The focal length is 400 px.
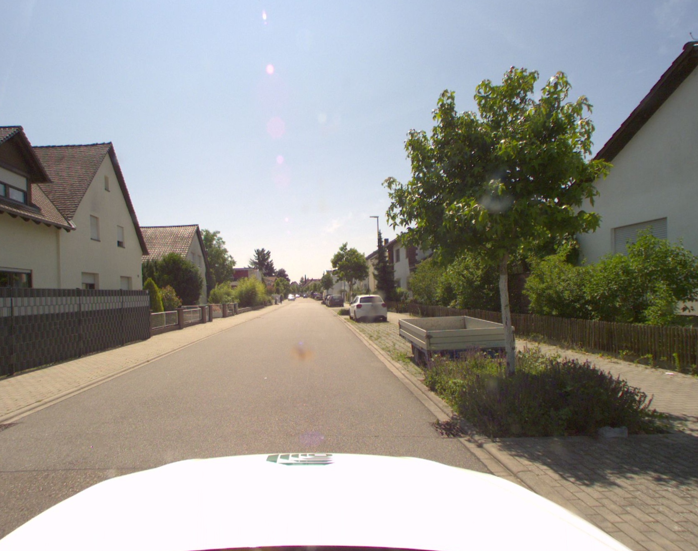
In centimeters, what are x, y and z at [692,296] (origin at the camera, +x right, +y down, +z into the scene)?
(715, 49, 967)

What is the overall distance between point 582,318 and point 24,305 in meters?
13.3

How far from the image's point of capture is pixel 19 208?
12.0 meters

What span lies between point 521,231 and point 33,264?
603 inches

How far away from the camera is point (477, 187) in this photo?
17.5 ft

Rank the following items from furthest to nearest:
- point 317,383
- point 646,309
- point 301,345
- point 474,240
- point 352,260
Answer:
point 352,260
point 301,345
point 646,309
point 317,383
point 474,240

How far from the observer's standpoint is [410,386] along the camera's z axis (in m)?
7.09

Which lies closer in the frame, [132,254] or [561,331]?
[561,331]

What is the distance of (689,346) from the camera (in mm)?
7488

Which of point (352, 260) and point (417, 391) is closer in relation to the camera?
point (417, 391)

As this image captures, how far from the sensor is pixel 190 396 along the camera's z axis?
600 centimetres

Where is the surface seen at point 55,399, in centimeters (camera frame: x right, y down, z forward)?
(-479, 200, 590)

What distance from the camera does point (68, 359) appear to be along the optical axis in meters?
9.63

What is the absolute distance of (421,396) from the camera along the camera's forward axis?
21.0ft

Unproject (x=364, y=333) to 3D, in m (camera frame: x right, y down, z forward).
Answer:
(0.47, 2.20, 15.56)

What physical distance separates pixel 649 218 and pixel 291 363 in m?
10.4

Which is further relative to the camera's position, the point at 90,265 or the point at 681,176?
the point at 90,265

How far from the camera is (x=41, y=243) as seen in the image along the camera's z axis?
44.6 feet

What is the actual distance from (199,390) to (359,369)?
133 inches

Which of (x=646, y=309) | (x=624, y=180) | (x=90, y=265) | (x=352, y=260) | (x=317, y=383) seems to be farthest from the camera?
(x=352, y=260)

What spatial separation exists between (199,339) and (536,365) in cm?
1161

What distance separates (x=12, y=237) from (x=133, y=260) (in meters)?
9.86

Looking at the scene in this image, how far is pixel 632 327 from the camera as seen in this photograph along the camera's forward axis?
8.65m
